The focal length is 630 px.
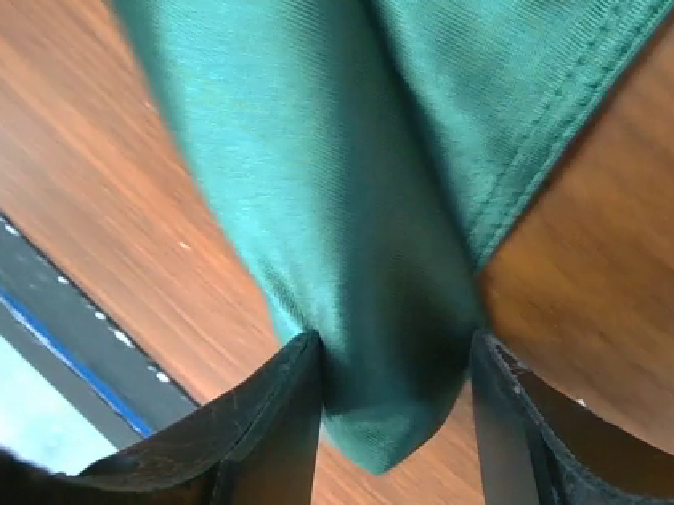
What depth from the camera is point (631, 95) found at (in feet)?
0.323

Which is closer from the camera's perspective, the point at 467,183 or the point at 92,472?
the point at 92,472

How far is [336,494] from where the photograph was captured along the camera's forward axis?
24.4cm

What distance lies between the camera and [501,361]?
0.392ft

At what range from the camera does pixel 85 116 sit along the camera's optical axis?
0.204 m

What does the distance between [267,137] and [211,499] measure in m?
0.078

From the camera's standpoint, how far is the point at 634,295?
0.117 m

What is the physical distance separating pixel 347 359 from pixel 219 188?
47mm

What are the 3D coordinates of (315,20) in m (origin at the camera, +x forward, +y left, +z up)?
(0.114, 0.004, 0.041)

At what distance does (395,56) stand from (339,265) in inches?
1.65

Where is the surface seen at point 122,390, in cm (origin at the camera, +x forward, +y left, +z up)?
(31.3, 10.2, -6.7)

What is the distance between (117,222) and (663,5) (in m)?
0.188

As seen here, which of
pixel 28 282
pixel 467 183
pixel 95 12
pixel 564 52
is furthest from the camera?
pixel 28 282

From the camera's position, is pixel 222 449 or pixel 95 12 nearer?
pixel 222 449

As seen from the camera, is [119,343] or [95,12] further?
[119,343]

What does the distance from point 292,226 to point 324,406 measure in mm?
46

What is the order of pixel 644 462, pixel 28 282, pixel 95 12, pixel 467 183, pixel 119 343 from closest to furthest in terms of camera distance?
pixel 644 462 < pixel 467 183 < pixel 95 12 < pixel 119 343 < pixel 28 282

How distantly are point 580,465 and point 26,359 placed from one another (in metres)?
0.365

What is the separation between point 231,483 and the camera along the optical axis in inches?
2.82

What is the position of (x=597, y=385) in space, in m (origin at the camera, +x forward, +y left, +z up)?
(0.135, -0.058, -0.030)

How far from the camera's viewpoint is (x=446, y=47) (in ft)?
0.359

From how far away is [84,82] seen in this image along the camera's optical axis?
0.194 metres

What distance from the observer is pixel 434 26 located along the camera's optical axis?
0.109m
